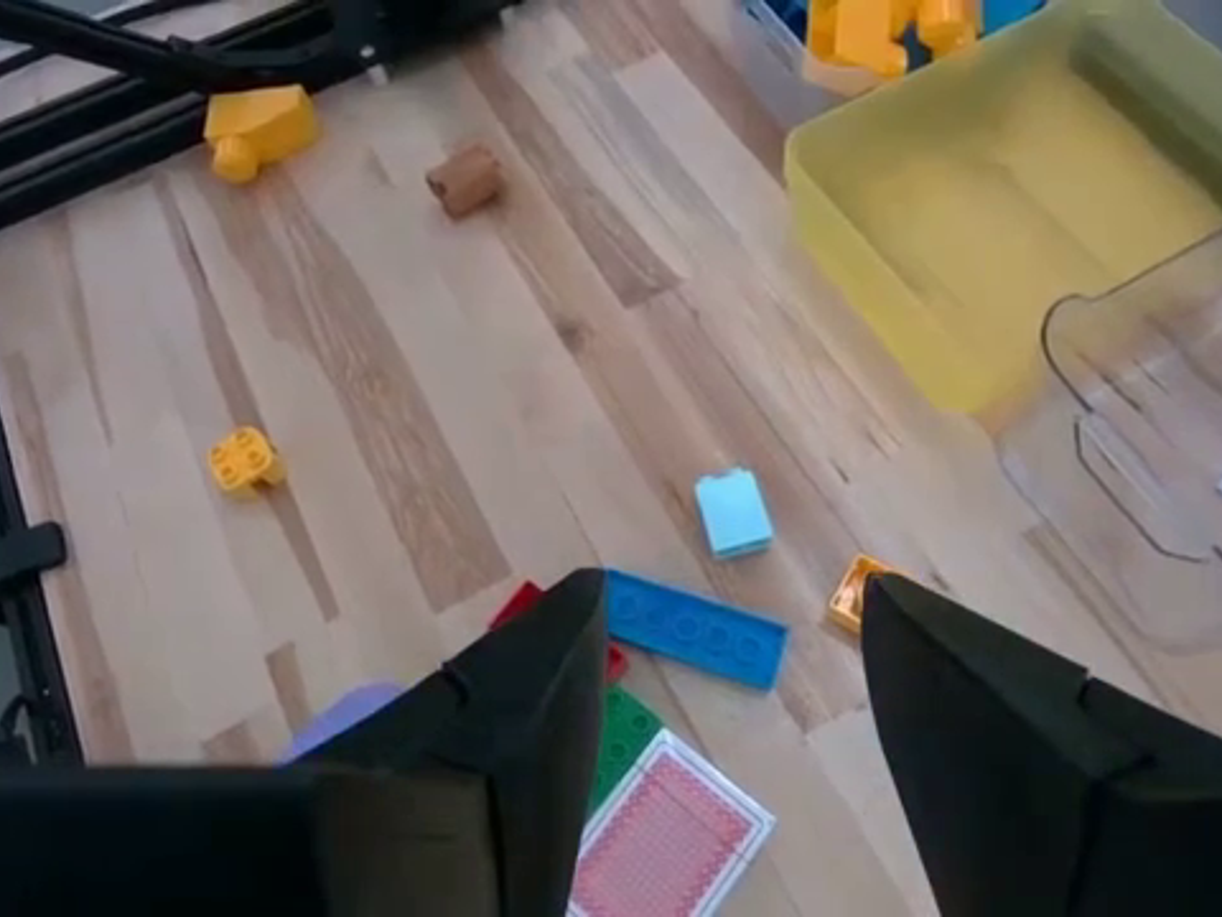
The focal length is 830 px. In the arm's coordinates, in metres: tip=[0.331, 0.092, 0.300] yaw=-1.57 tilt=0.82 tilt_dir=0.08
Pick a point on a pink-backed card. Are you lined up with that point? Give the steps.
Pink-backed card: pixel (665, 834)
Where the gripper would land if lowered straight down: (738, 787)
Gap right in the image ≈ -0.033 m
Gap up in the image ≈ -0.019 m
Image right, in the arm's axes = (cos(yaw), sin(yaw)) = (cos(-1.57), sin(-1.57)) = (0.001, -1.000)
Image up, in the arm's axes = (-sin(yaw), cos(yaw)) = (1.000, 0.001)
Move = gap right × image right + gap up × image up = -0.033 × (0.001, -1.000) + (-0.019) × (1.000, 0.001) = (-0.019, 0.033) m
Goal = tip + move = (0.331, 0.092) + (-0.019, 0.033) = (0.312, 0.125) m
Distance to move = √((-0.019)² + 0.033²) = 0.038 m
Lined up (within 0.02 m)? 0.038 ≥ 0.02, so no
